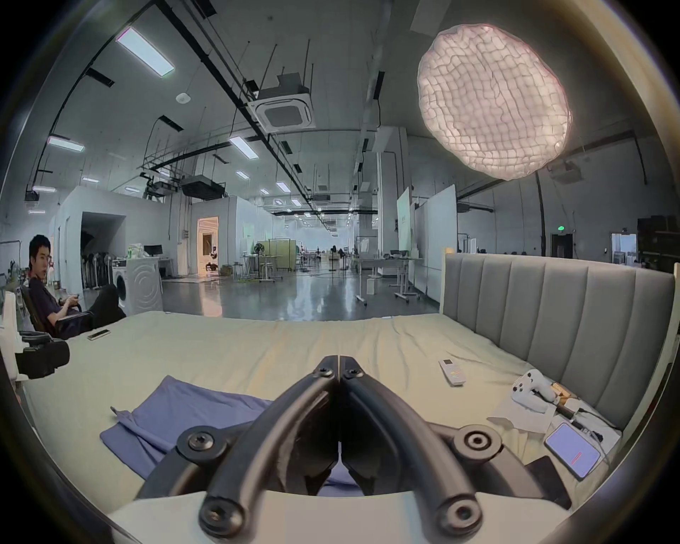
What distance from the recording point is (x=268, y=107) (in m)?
2.41

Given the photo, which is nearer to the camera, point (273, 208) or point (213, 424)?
point (213, 424)

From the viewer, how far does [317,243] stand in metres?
7.39

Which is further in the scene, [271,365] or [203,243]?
[203,243]

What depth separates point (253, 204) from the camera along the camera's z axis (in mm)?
7351

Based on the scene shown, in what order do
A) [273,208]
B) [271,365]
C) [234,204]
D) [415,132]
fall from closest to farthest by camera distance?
[271,365], [415,132], [234,204], [273,208]

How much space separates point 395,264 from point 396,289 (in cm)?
118.6

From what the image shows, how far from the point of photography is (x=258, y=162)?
6230 millimetres

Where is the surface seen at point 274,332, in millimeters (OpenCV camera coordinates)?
(-303, 278, 866)

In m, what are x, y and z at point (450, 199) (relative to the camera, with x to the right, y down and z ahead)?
(1.549, -1.025, 2.437)

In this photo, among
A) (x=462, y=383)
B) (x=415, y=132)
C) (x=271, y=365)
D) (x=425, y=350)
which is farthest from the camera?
(x=415, y=132)

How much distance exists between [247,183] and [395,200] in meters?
5.59

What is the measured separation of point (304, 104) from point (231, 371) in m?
3.59

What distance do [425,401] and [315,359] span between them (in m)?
0.38

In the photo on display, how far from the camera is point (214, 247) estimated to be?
21.945 feet

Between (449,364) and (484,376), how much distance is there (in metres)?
0.12

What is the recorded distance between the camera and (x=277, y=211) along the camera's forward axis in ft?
23.89

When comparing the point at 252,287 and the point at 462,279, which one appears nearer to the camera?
the point at 462,279

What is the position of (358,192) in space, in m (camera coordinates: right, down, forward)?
(0.673, -3.006, 7.191)

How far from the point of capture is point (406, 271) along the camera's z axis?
3.61 meters

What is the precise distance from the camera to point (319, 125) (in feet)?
17.34

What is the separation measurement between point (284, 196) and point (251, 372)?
26.192 feet

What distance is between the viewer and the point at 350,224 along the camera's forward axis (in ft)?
23.95
